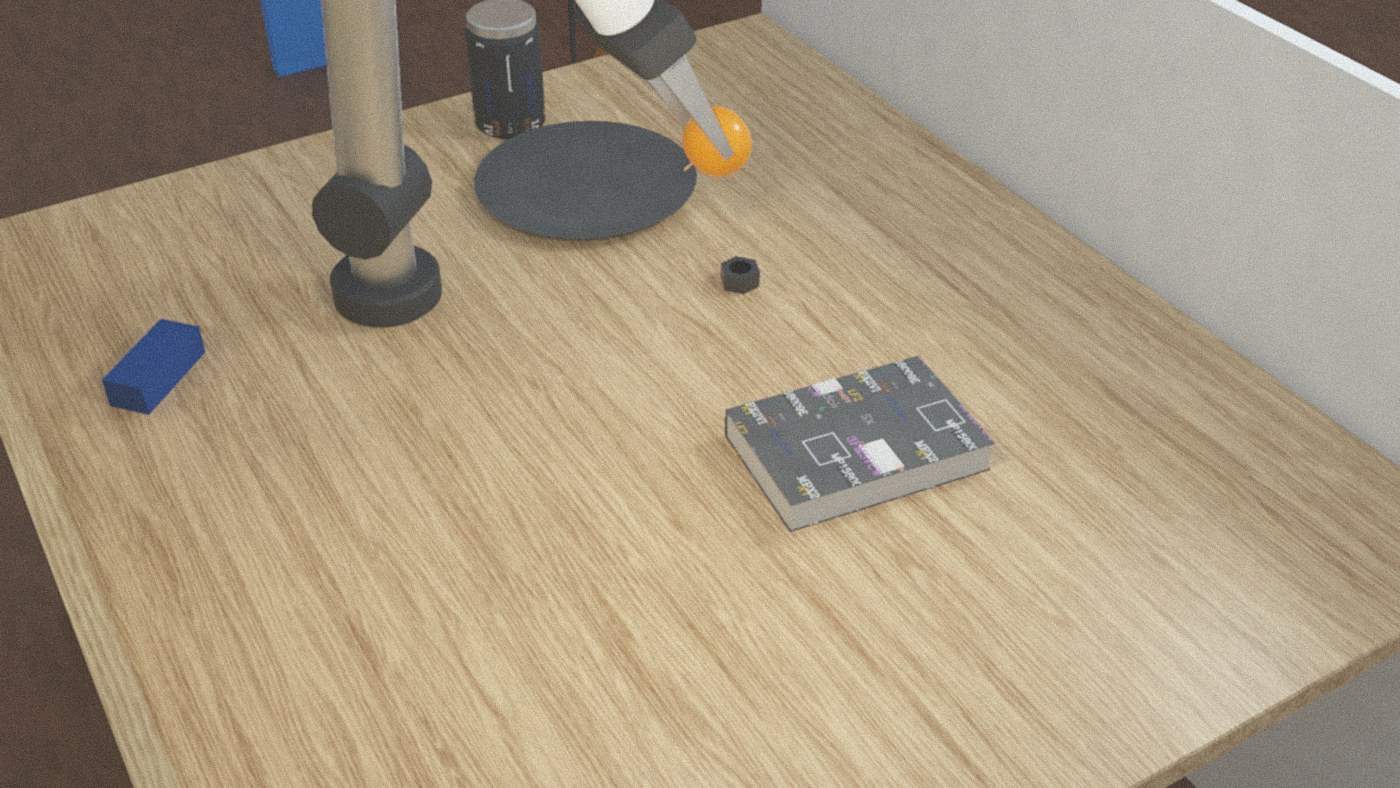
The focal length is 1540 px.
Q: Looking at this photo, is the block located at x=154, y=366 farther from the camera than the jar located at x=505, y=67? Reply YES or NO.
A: NO
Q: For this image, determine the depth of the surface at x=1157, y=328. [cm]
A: I'd estimate 160 cm.
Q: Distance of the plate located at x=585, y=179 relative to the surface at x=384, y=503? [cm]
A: Roughly 57 cm.
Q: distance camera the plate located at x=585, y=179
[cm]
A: Estimated at 182 cm.
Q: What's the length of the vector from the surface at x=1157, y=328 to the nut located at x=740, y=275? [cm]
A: Approximately 44 cm.
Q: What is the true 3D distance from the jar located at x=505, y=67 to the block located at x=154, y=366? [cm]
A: About 57 cm apart.
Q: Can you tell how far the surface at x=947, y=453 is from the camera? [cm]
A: It's about 140 cm away.
